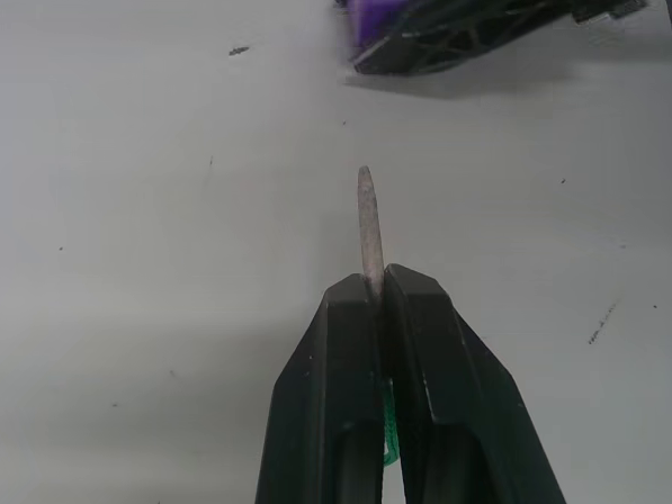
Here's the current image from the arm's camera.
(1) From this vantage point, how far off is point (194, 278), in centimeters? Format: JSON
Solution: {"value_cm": 12.7}
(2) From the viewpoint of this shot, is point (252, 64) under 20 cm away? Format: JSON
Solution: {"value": true}
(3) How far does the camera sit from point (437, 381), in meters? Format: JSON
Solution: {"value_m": 0.062}
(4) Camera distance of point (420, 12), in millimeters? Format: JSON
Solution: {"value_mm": 121}
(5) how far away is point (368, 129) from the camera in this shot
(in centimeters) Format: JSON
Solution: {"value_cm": 14.4}
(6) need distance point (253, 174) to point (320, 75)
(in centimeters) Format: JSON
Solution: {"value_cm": 4.3}
